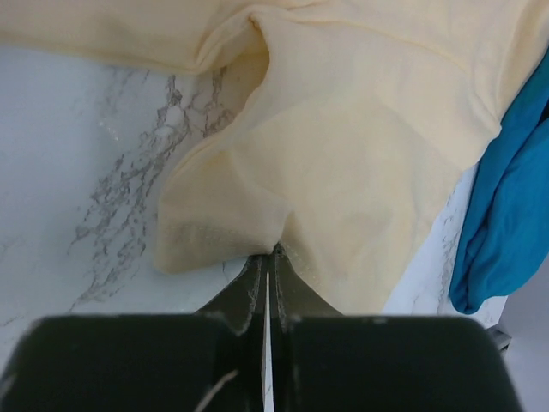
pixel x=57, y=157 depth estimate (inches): 4
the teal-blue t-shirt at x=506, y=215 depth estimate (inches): 11
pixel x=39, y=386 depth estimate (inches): 1
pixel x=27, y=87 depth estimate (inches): 4
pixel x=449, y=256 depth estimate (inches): 11
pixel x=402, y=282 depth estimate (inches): 10
